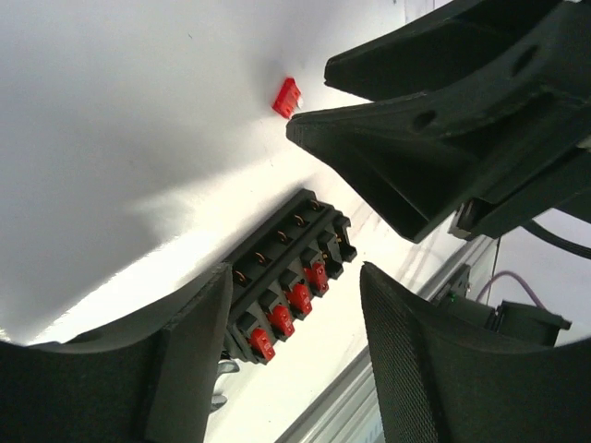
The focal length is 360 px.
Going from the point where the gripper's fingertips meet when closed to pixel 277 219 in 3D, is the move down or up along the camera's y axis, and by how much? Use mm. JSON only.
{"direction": "up", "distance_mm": 20}

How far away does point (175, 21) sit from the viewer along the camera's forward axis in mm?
139

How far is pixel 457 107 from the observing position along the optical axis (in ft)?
0.33

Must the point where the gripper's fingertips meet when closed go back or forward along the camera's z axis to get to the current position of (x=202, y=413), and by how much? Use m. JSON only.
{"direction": "back", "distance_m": 0.043}

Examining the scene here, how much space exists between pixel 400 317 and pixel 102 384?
6.6 centimetres

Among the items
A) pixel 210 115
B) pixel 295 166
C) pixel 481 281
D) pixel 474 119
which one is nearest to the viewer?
pixel 474 119

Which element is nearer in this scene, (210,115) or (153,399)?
(153,399)

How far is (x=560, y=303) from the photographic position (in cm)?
68.3

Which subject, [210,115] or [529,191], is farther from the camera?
[210,115]

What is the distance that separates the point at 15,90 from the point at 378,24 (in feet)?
0.70

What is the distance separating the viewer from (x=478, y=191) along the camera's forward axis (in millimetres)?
113

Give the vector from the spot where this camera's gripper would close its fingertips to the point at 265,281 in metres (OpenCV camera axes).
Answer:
(-0.009, 0.011, 0.031)

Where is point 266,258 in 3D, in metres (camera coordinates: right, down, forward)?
(-0.015, 0.018, 0.188)

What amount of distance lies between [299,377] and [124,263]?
17.6 cm

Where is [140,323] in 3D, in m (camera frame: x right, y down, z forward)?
(-0.036, 0.023, 0.084)

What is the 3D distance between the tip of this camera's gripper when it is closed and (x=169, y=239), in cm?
5.2

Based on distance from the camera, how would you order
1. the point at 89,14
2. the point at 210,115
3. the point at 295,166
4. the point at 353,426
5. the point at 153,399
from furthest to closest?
the point at 353,426
the point at 295,166
the point at 210,115
the point at 89,14
the point at 153,399

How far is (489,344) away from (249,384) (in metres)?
0.19

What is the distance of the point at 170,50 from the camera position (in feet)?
0.46

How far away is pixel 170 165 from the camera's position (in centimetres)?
15.2

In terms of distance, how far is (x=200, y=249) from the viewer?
0.17 metres

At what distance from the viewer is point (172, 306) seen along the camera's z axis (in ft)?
0.31

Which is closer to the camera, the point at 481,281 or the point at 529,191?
the point at 529,191

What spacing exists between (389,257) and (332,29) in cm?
20.8

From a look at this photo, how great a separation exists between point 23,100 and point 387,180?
127mm

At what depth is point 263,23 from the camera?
170 millimetres

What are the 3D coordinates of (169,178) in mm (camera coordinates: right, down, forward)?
(-53, -19, 153)
